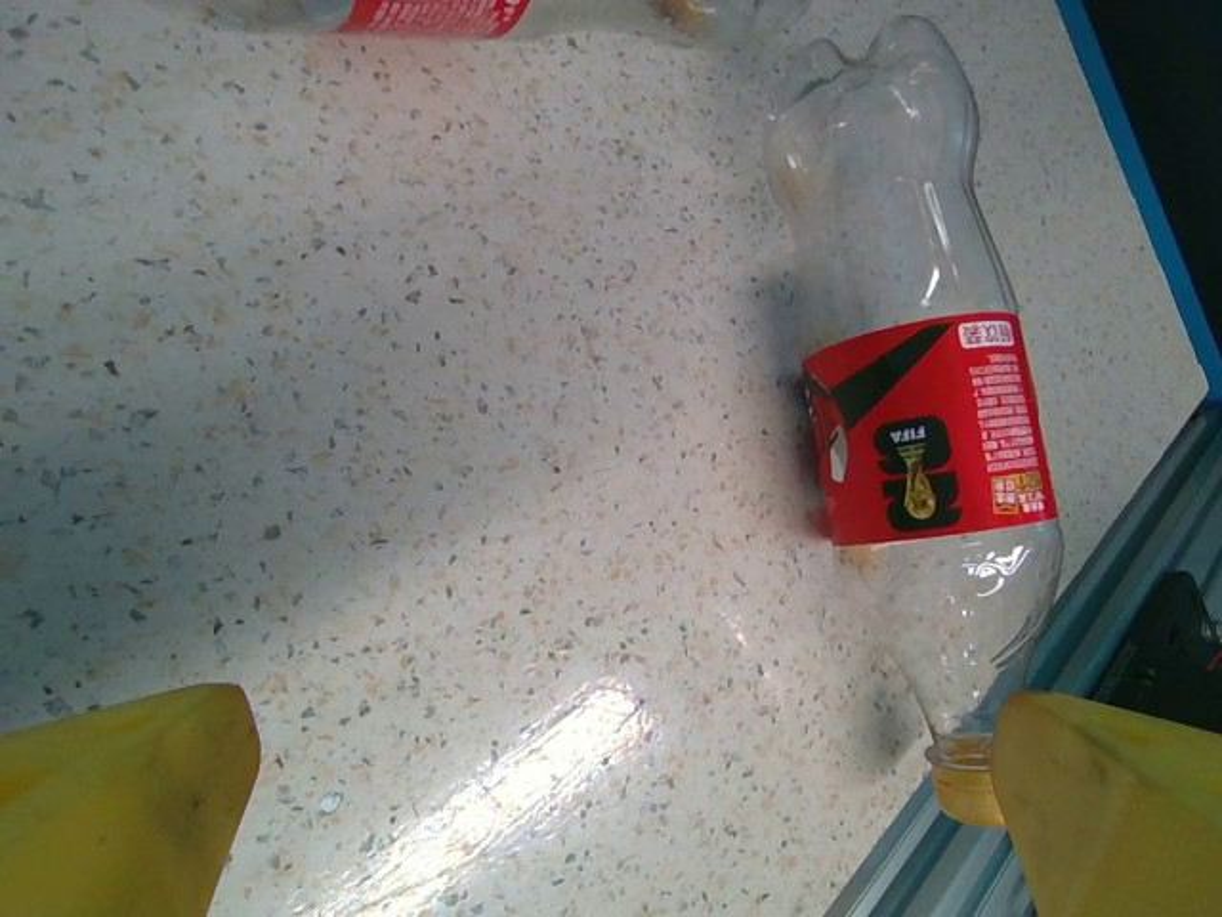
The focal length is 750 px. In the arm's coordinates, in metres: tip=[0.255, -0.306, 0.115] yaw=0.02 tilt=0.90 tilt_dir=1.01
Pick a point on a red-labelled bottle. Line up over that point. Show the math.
Red-labelled bottle: pixel (927, 449)
Where the gripper would land: (380, 685)
Offset right in the image ≈ 0.136 m
Offset up in the image ≈ 0.065 m
Image right, in the arm's axes = (cos(yaw), sin(yaw)) = (cos(0.02), sin(0.02)) = (1.000, 0.020)
Image up, in the arm's axes = (-sin(yaw), cos(yaw)) = (-0.020, 1.000)
Move = offset right × image right + offset up × image up = 0.136 × (1.000, 0.020) + 0.065 × (-0.020, 1.000) = (0.135, 0.068) m
Target = tip + move = (0.255, -0.306) + (0.135, 0.068) = (0.390, -0.238) m
Length of the move = √(0.135² + 0.068²) = 0.151 m
Lined up to begin with (within 0.02 m)? 0.151 ≥ 0.02, so no
